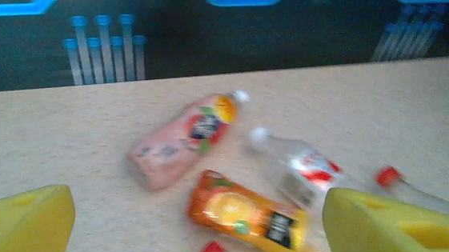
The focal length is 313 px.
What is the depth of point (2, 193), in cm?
38.8
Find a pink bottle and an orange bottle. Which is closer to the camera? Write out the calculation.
Pink bottle: pixel (177, 141), depth ≈ 40.4 cm
Orange bottle: pixel (245, 210), depth ≈ 33.0 cm
Comparison: 33.0 < 40.4
Answer: orange bottle
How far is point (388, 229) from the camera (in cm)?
6.4
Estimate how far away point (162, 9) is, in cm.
49.9
